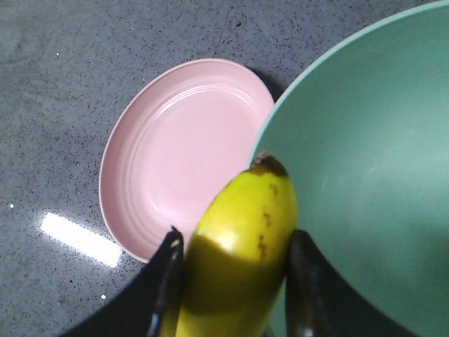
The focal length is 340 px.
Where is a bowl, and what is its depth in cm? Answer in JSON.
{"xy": [358, 130], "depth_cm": 22.5}
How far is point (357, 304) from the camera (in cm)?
7.3
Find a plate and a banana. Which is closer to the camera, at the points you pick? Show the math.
Plate: at (181, 140), depth ≈ 34.0 cm
Banana: at (237, 247), depth ≈ 10.2 cm
Compare the depths: 10.2 < 34.0
Closer to the camera: banana
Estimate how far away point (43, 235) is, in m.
0.392
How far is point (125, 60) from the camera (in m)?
0.436
